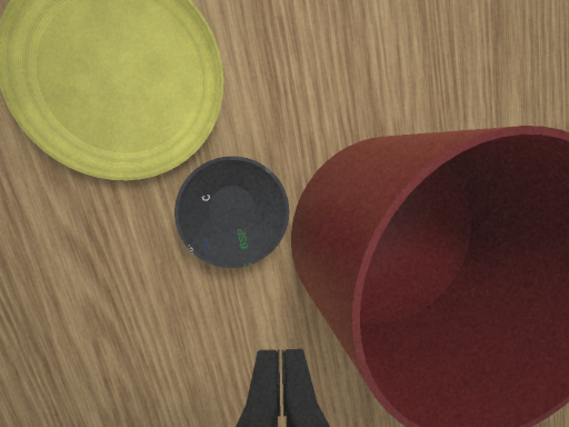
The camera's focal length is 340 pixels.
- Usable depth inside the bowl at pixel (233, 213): 2.5 cm
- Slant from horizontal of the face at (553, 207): 90°
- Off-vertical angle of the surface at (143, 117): 90°
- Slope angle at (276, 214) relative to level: 47°
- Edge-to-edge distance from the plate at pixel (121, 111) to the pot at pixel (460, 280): 10.0 cm
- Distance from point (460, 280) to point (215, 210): 26.5 cm
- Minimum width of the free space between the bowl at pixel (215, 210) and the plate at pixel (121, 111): 1.6 cm
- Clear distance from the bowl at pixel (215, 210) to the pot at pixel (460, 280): 1.1 cm
